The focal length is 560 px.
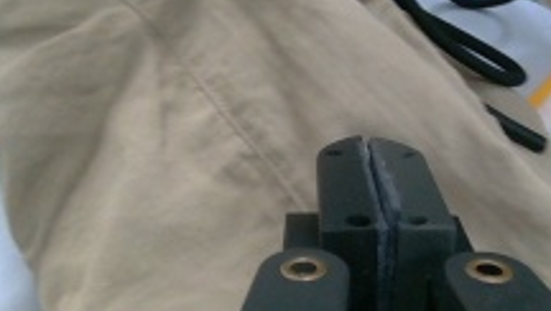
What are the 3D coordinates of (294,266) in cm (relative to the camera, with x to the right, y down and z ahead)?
(0.3, 1.6, 7.8)

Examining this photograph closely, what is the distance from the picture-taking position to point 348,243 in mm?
82

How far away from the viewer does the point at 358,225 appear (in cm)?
8.6

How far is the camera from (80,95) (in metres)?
0.167

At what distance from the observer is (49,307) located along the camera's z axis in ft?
0.522

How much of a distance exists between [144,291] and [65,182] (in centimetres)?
5.2

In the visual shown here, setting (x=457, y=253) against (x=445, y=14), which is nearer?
(x=457, y=253)

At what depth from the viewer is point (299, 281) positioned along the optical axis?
7.3 centimetres

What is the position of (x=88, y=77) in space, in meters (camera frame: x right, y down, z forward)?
(-0.053, -0.022, 0.167)

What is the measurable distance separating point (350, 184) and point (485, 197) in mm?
41

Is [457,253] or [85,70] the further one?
[85,70]

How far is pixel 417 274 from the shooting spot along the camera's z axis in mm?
81

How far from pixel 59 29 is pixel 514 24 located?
21.4cm

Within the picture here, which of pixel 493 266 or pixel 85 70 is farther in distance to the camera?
pixel 85 70

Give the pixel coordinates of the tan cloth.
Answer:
(169, 85)

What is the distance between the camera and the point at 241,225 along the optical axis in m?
0.136

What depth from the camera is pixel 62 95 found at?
0.546 ft
